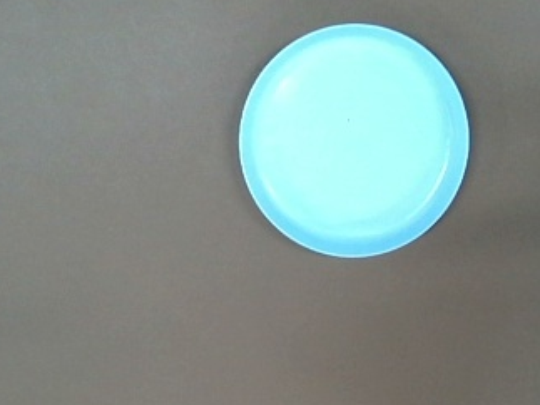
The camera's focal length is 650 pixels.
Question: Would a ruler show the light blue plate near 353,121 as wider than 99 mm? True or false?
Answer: true

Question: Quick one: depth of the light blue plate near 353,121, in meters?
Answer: about 0.530 m

